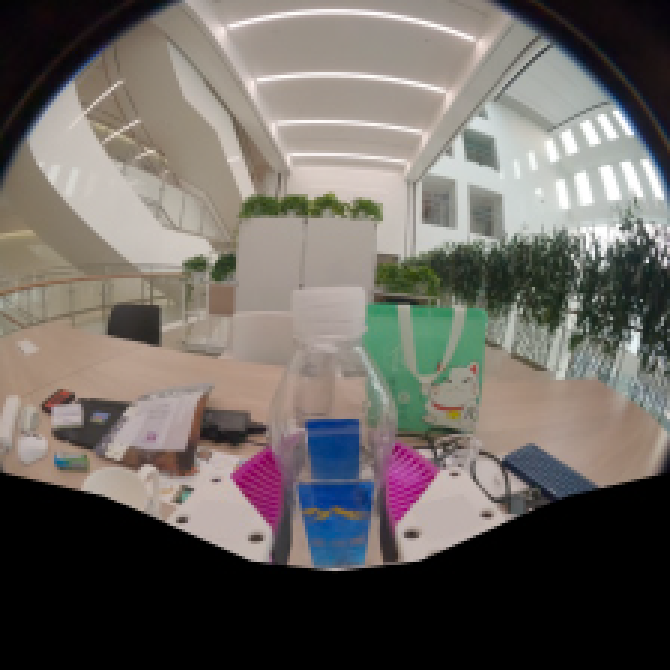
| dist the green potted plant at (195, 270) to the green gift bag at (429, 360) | 3.161 metres. |
